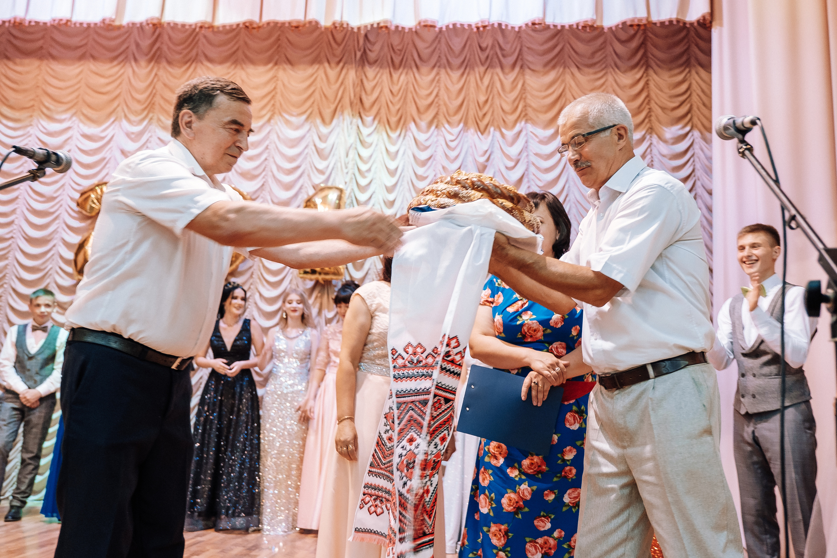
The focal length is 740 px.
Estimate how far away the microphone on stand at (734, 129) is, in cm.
147.2
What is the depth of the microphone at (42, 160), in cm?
152.4
